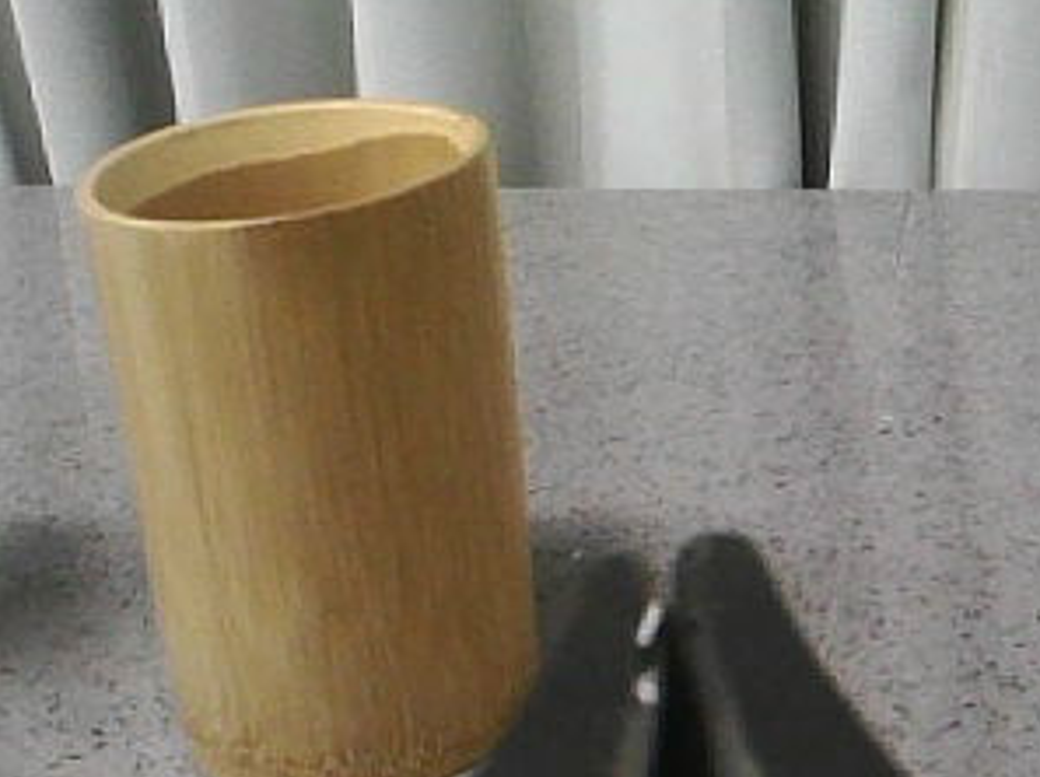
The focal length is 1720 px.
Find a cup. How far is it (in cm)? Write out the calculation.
Location: (299, 260)
Opposite edges: (137, 488), (515, 418)
Apparent size = sqrt((515 - 137)**2 + (488 - 418)**2) = 384 px
Physical size ~ 7.5 cm
Depth = focal length * physical size / apparent size = 1720 * 7.5 / 384 = 33.6 cm
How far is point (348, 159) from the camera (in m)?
0.383
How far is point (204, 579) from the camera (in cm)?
33.7
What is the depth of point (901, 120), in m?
0.681
